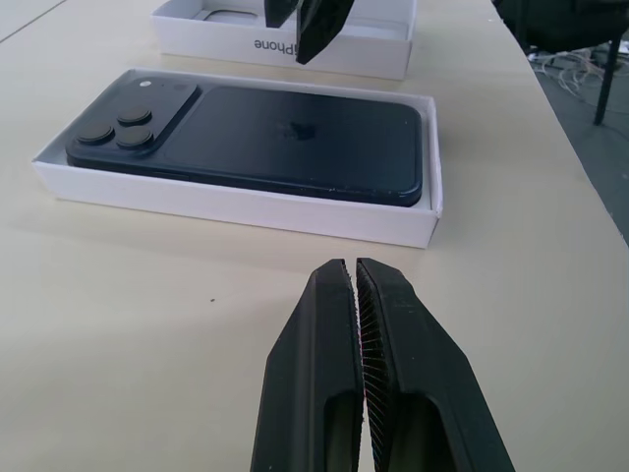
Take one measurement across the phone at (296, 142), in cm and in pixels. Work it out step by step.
Physical span ≈ 16.3 cm
Opposite edges: (83, 115), (422, 158)
Span in the image = √((422 - 83)² + (158 - 115)²) = 342 px
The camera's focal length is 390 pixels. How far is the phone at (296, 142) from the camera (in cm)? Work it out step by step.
Depth = focal length · physical span / span in the image = 390 · 16.3 / 342 = 18.6 cm
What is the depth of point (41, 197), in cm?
18.2
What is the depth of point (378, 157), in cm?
17.2
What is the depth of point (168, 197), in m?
0.164
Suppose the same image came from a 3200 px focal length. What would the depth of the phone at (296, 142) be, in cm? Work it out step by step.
Depth = focal length · physical span / span in the image = 3200 · 16.3 / 342 = 152.5 cm
